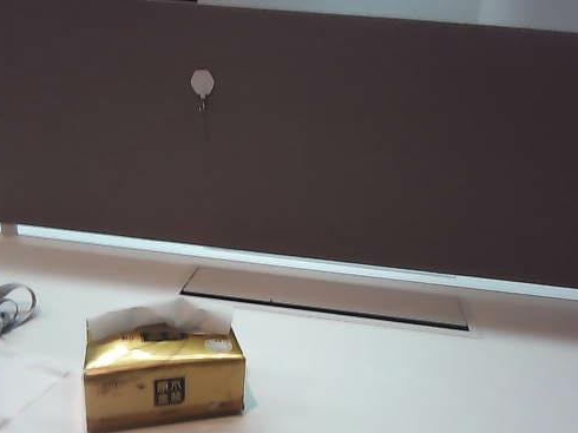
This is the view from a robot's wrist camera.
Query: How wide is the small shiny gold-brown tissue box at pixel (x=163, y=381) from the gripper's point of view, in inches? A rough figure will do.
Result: Approx. 4 inches
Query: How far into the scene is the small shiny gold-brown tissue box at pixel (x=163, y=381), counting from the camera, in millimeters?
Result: Approx. 450 millimeters
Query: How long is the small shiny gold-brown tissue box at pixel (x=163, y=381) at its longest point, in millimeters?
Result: Approx. 132 millimeters
